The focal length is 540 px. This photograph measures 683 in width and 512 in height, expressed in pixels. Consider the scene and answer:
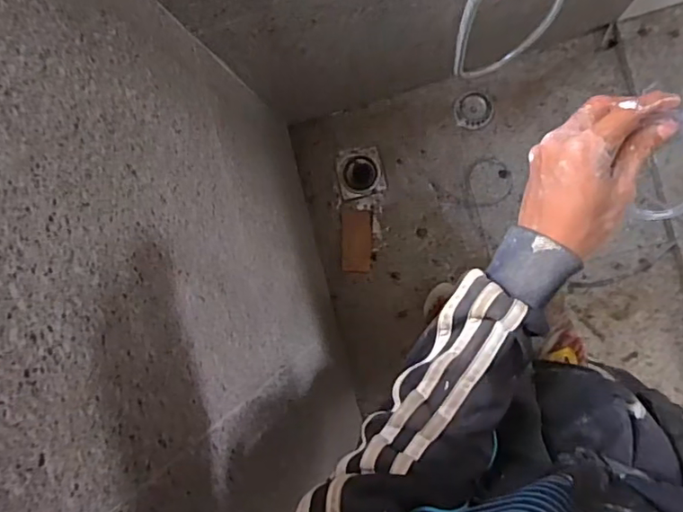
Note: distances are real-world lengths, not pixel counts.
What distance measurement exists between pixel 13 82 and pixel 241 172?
0.51 meters

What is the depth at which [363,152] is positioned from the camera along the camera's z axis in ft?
4.53

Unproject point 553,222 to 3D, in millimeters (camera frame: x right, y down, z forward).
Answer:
(142, -23, 365)

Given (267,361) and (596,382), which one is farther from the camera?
(267,361)

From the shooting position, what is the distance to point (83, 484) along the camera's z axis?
34.6cm

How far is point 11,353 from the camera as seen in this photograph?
0.32 m

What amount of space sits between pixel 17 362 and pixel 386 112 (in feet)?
3.83

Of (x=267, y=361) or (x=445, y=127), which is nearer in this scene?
(x=267, y=361)

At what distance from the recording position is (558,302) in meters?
1.30

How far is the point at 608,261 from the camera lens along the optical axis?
4.237 feet

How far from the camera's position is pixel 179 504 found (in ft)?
1.48

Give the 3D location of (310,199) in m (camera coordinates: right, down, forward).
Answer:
(-0.078, -0.140, 1.358)

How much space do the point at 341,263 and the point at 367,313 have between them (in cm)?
14.1

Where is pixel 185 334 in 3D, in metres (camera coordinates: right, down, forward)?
(-0.156, 0.079, 0.544)

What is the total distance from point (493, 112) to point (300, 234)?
557mm

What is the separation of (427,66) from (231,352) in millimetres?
813

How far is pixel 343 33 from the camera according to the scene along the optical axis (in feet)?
3.12

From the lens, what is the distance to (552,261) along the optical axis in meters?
0.36

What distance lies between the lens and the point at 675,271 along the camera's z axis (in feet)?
4.12

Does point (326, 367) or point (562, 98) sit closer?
point (326, 367)

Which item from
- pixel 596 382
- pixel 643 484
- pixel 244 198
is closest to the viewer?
pixel 643 484

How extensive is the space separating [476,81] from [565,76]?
0.21 metres

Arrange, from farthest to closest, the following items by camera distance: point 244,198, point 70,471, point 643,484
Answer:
point 244,198 > point 643,484 > point 70,471
